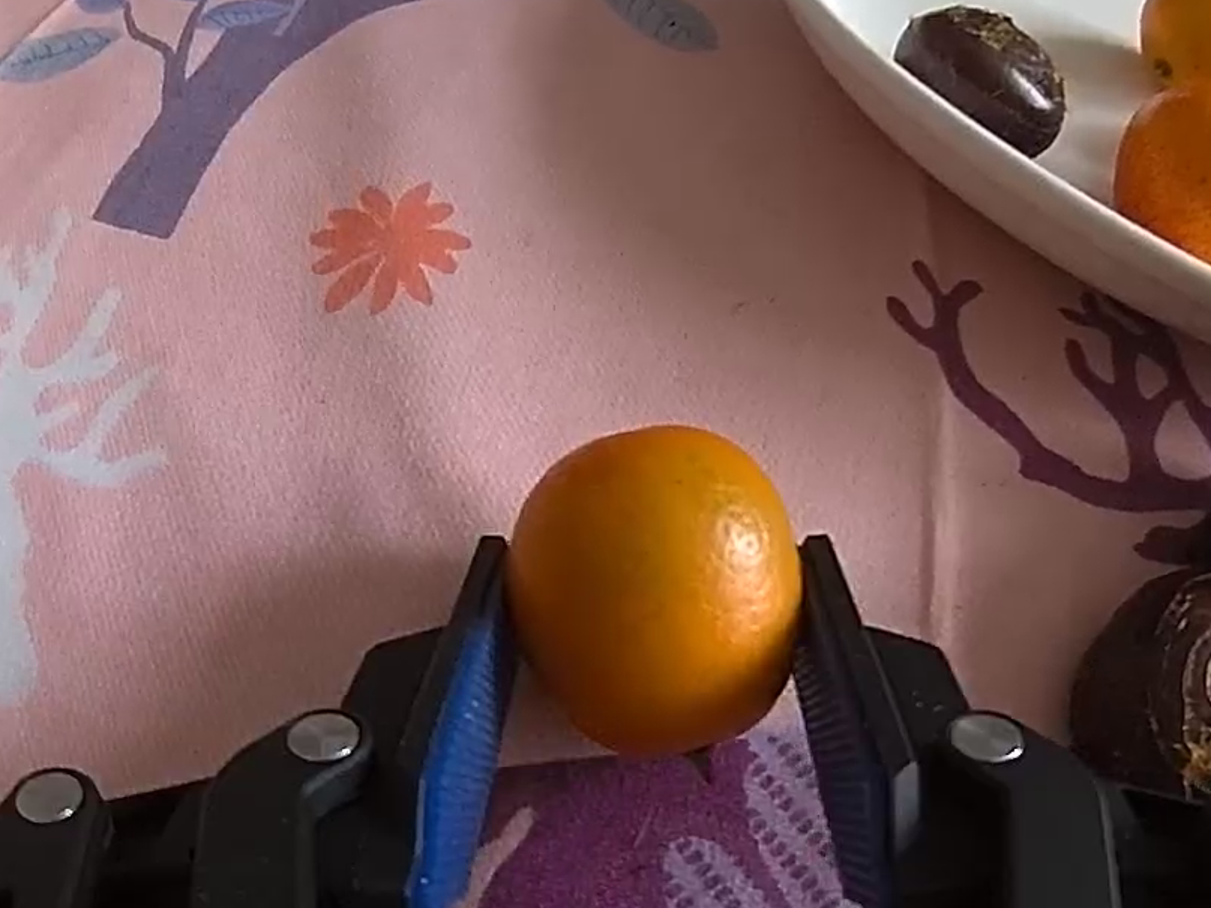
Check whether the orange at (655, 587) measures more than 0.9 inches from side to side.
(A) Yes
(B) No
A
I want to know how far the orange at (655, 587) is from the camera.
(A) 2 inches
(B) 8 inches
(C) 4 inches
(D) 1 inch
C
